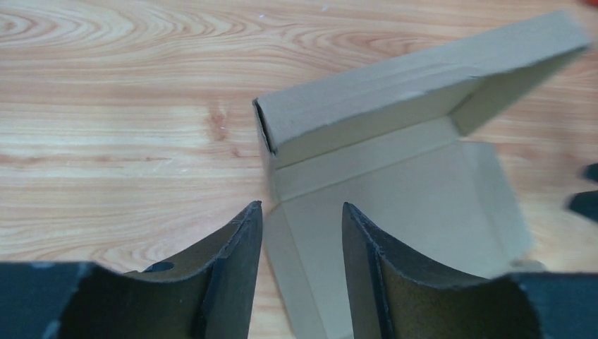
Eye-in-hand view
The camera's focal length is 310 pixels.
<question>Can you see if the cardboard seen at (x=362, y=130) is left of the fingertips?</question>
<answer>No</answer>
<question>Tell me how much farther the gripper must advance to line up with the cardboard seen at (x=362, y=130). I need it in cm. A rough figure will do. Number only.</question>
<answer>11</answer>
